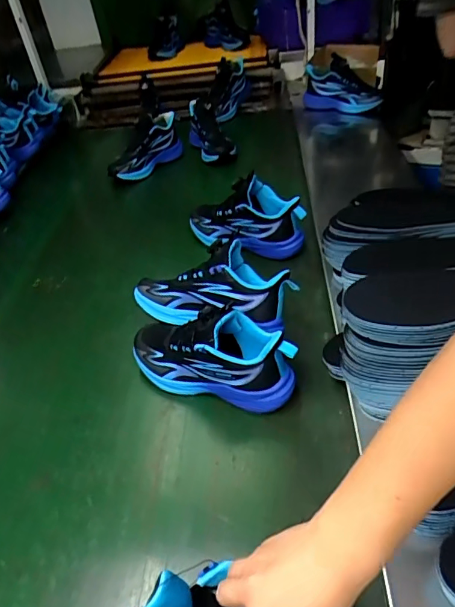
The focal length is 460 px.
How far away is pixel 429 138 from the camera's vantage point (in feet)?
4.364

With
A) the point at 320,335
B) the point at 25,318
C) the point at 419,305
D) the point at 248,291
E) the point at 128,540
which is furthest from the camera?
the point at 25,318

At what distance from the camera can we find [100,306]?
33.27 inches

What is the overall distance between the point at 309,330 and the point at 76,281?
0.464 m

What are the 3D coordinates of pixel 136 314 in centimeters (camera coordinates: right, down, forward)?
(-15.8, 1.9, 79.7)

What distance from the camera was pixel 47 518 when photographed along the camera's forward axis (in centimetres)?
54.7

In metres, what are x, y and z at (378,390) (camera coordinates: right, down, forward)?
(0.171, 0.099, 0.522)

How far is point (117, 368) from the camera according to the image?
0.733 m

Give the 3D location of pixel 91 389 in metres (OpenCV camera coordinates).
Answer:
(-0.210, 0.134, 0.713)

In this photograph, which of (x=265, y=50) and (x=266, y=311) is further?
(x=265, y=50)

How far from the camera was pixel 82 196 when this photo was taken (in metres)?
1.373

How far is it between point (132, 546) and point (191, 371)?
21.7 cm

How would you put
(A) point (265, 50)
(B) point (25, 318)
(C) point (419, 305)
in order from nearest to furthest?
1. (C) point (419, 305)
2. (B) point (25, 318)
3. (A) point (265, 50)

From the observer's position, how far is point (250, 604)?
0.305m

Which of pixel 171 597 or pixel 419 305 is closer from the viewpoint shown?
pixel 171 597

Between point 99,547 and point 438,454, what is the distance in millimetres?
391

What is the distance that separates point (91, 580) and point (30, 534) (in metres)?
0.104

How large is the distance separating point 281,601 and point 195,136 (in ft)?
3.684

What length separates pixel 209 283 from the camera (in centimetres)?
66.2

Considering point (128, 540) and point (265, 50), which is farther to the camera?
point (265, 50)

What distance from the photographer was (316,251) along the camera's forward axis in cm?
83.4

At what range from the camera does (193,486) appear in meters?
0.533

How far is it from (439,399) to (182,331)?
0.401 m
